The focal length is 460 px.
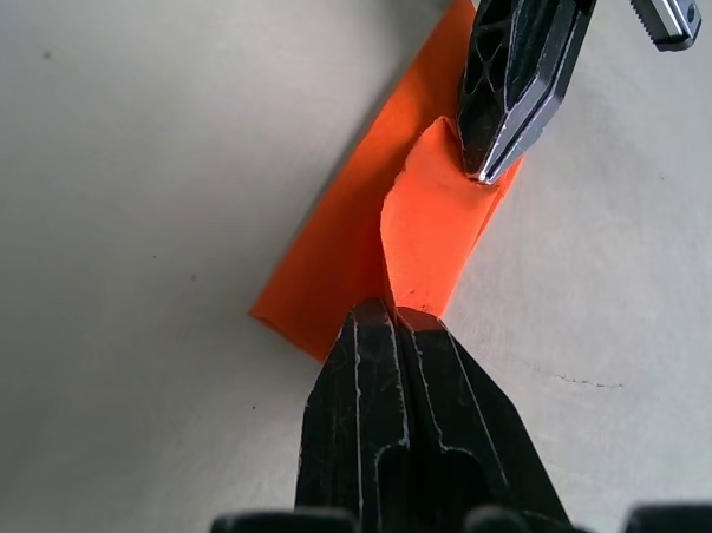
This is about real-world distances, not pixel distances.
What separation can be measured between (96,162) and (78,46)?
0.028 metres

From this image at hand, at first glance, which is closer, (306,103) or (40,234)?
(40,234)

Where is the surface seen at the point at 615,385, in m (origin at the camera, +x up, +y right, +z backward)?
(-0.039, 0.086, -0.152)

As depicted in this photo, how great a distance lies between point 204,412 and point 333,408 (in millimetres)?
39

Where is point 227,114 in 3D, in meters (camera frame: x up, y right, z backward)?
(0.037, -0.032, -0.113)

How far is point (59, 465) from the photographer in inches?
3.10

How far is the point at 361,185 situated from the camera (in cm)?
12.5

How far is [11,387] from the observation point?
0.078 meters

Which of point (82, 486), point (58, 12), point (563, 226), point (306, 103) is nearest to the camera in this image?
point (82, 486)

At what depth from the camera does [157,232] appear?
0.319 feet

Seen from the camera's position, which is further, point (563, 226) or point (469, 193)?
point (563, 226)

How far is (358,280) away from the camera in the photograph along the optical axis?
11.4 centimetres

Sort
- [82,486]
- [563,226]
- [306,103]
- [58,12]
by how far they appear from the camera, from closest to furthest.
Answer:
[82,486]
[58,12]
[306,103]
[563,226]

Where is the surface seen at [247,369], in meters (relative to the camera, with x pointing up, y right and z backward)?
(-0.022, -0.023, -0.099)

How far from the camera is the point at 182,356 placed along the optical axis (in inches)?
3.67

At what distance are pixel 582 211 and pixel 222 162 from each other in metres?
0.133

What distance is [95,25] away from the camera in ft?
0.338

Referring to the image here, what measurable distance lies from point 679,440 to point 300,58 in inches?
6.95

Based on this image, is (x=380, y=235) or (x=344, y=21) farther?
(x=344, y=21)

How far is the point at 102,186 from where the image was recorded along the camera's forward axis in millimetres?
94

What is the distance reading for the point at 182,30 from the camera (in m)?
0.113

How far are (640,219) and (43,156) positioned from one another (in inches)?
8.12

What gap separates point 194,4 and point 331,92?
4.1 centimetres
